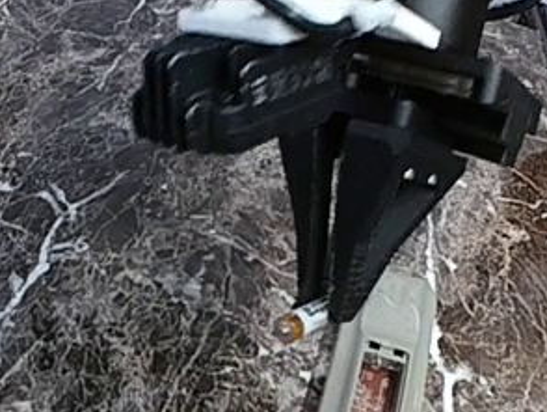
Q: Please tell me the depth of the spot at pixel (170, 0) as seen from the camera. A rough figure will do.
A: Roughly 54 centimetres.
Q: Please tell me the depth of the spot at pixel (430, 187) as seen from the camera. A rough figure will do.
A: Roughly 24 centimetres.
Q: Please tell me the depth of the spot at pixel (23, 362) as seen from the camera. A rough figure will do.
A: Roughly 29 centimetres.
Q: Please tell me the depth of the spot at pixel (186, 66) as seen from the camera. A rough figure will do.
A: Roughly 14 centimetres.
Q: Please tell me the depth of the spot at pixel (114, 241) as seen from the camera. A rough figure will do.
A: Roughly 35 centimetres.
Q: Please tell me the depth of the spot at pixel (164, 282) as seen from the camera. A rough figure will do.
A: Roughly 34 centimetres.
Q: Could you estimate how far the spot at pixel (387, 321) is from the camera? A rough figure will do.
A: Roughly 32 centimetres.
Q: Say how far the spot at pixel (186, 66) is from the spot at pixel (170, 0). A rough figure will do.
A: Roughly 43 centimetres.
